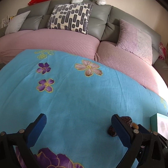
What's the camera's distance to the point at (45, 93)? Estimated at 15.4 cm.
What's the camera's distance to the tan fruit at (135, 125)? Estimated at 13.8 cm.
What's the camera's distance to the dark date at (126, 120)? Estimated at 13.0 cm.
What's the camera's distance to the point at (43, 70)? Estimated at 19.3 cm.
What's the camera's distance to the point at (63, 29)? Estimated at 55.8 cm.
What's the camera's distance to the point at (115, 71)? Estimated at 27.2 cm.
